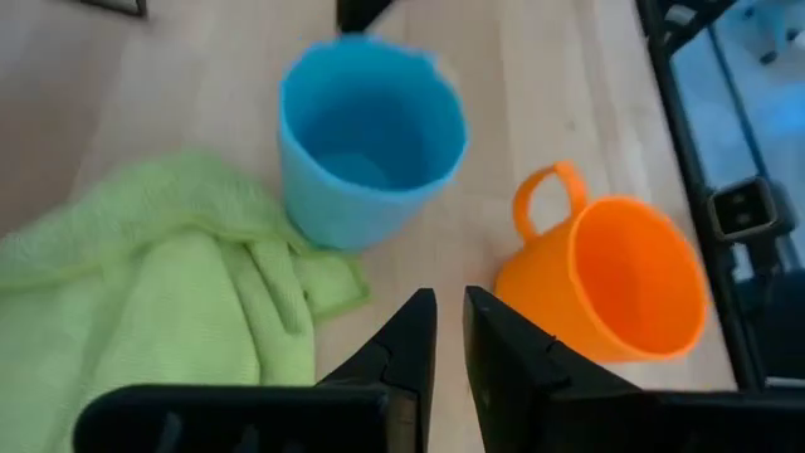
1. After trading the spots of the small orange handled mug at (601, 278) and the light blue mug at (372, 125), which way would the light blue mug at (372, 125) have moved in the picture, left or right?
Right
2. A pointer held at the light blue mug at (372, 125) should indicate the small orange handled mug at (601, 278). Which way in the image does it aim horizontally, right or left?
Right
